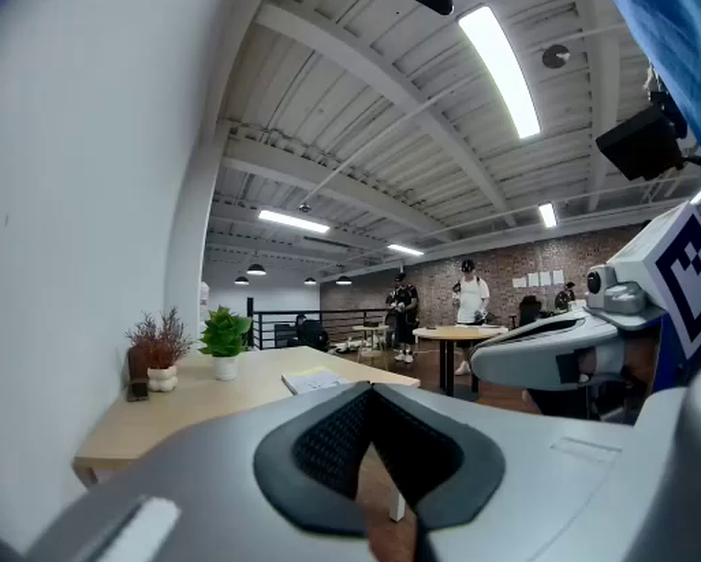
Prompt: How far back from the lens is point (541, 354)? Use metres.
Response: It's roughly 0.091 m from the lens.

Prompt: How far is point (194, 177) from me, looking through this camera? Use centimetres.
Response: Depth: 153.3 cm.

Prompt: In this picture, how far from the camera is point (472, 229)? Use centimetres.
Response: 461.6 cm from the camera.

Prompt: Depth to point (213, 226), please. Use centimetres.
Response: About 445.9 cm.

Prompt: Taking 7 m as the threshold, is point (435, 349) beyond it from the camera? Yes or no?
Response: No.

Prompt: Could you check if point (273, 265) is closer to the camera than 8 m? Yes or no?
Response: Yes.

